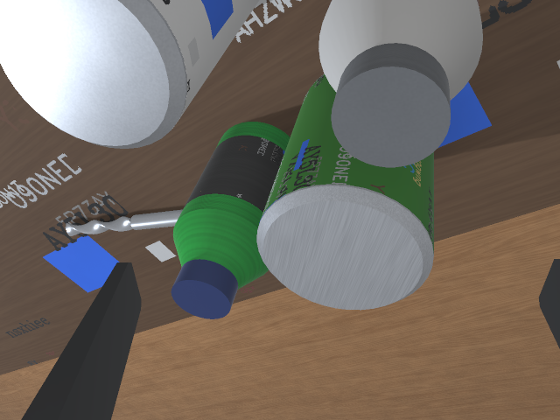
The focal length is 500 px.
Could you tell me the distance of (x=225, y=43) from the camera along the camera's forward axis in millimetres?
192

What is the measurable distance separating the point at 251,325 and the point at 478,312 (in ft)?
2.36

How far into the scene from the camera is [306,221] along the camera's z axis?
0.20 m

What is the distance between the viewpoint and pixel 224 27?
18.3 cm

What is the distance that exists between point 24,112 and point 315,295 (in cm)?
24.6

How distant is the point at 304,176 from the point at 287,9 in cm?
10.5

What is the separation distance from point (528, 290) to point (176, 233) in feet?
4.13

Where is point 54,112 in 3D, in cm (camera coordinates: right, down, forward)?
(-7.7, -3.3, 17.1)

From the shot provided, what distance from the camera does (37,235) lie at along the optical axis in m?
0.44

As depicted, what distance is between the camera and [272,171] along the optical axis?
278mm

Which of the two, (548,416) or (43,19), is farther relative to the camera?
(548,416)

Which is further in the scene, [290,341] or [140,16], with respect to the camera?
[290,341]

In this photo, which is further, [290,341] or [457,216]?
[290,341]

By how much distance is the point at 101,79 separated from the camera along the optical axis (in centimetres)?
15.7

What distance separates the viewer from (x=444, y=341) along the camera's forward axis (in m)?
1.51

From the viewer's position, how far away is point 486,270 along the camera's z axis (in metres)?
1.28

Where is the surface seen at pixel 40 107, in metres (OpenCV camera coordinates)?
(-0.082, -0.035, 0.170)
